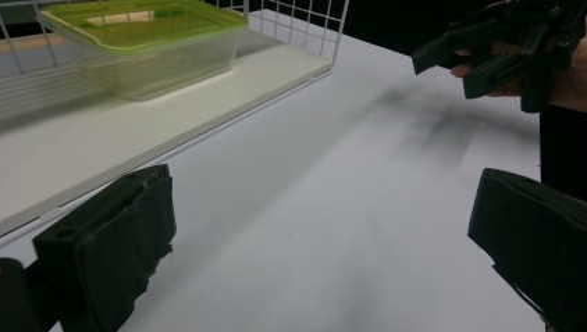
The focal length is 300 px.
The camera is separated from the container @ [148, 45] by 219 millimeters.
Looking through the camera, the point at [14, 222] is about 155 millimeters away.
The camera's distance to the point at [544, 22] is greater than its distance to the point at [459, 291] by 79 millimeters.
